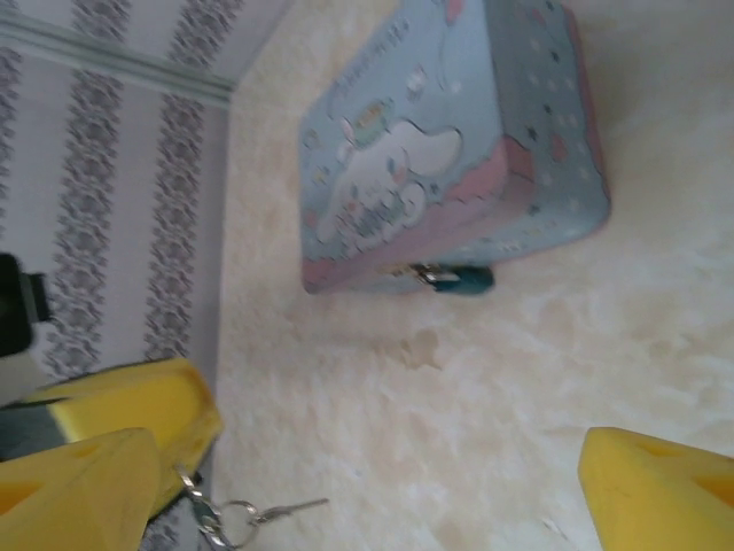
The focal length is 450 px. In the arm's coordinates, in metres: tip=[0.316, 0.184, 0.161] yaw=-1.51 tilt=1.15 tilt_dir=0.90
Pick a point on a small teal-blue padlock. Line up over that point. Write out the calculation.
Small teal-blue padlock: at (465, 277)
Spot straight below the gripper: (702, 413)
Error right in the picture: about -0.095 m
Error up in the picture: about 0.067 m
Picture right, in the arm's axes = (cos(yaw), sin(yaw)) = (cos(-1.51), sin(-1.51)) = (0.061, -0.998)
Picture up, in the arm's axes = (-sin(yaw), cos(yaw)) = (0.998, 0.061)
Move = error right * picture right + error up * picture up = -0.095 * (0.061, -0.998) + 0.067 * (0.998, 0.061) = (0.061, 0.099) m
Goal = tip + move = (0.316, 0.184) + (0.061, 0.099) = (0.377, 0.283) m
Length of the move = sqrt(0.061^2 + 0.099^2) = 0.116 m
Lined up before the move (within 0.02 m)? 0.116 >= 0.02, so no
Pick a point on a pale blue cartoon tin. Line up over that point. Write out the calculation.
Pale blue cartoon tin: at (447, 149)
Spot straight below the gripper: (702, 413)
Error right in the picture: about -0.048 m
Error up in the picture: about 0.107 m
Picture right, in the arm's axes = (cos(yaw), sin(yaw)) = (cos(-1.51), sin(-1.51)) = (0.061, -0.998)
Picture up, in the arm's axes = (-sin(yaw), cos(yaw)) = (0.998, 0.061)
Move = error right * picture right + error up * picture up = -0.048 * (0.061, -0.998) + 0.107 * (0.998, 0.061) = (0.104, 0.054) m
Goal = tip + move = (0.316, 0.184) + (0.104, 0.054) = (0.420, 0.238) m
Length of the move = sqrt(0.104^2 + 0.054^2) = 0.117 m
Lined up before the move (within 0.02 m)? 0.117 >= 0.02, so no
